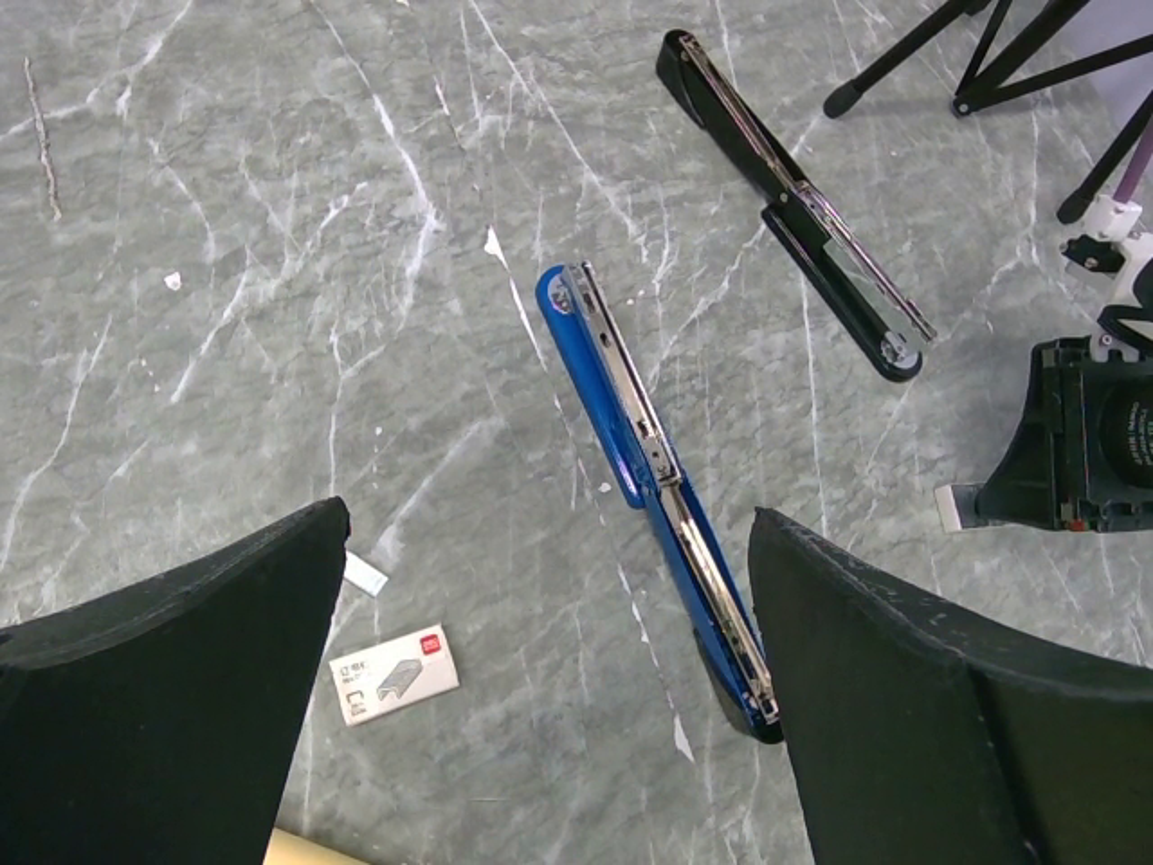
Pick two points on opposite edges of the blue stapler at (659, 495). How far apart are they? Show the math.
Actual size ≈ 28.8 cm
Opposite edges: (554, 267), (773, 741)
Apparent size = √((773 − 554)² + (741 − 267)²) = 522 px
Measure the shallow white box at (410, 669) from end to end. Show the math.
Actual size ≈ 5.2 cm
Opposite edges: (339, 694), (450, 656)
Apparent size = √((450 − 339)² + (694 − 656)²) = 117 px
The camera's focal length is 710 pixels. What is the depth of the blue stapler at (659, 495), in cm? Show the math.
Distance from the camera = focal length × actual size / apparent size = 710 × 28.8 / 522 = 39.2 cm
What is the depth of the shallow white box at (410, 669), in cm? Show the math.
Distance from the camera = focal length × actual size / apparent size = 710 × 5.2 / 117 = 31.6 cm
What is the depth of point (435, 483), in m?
0.38
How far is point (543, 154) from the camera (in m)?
0.46
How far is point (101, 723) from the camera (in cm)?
7.2
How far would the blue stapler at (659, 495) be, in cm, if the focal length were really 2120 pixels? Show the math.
Distance from the camera = focal length × actual size / apparent size = 2120 × 28.8 / 522 = 117.0 cm
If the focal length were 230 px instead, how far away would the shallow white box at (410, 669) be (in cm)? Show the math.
Distance from the camera = focal length × actual size / apparent size = 230 × 5.2 / 117 = 10.2 cm
